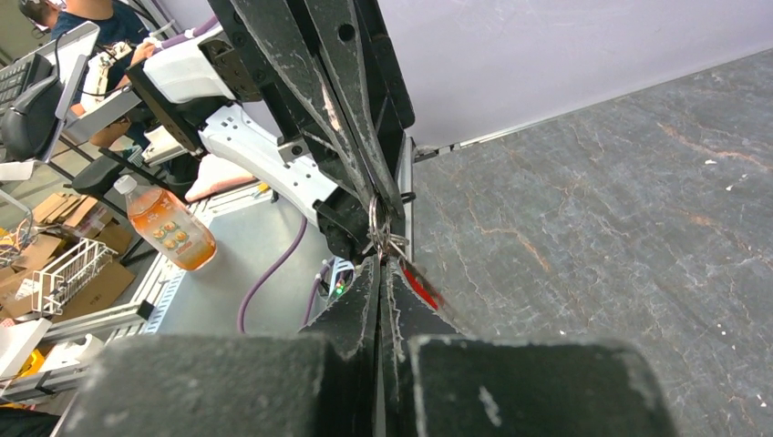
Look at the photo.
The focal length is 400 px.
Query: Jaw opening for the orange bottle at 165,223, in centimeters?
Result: Approximately 8.4 cm.
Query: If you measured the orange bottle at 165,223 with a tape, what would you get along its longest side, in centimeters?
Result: Approximately 20.2 cm.
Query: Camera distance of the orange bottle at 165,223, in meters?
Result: Approximately 0.675 m.
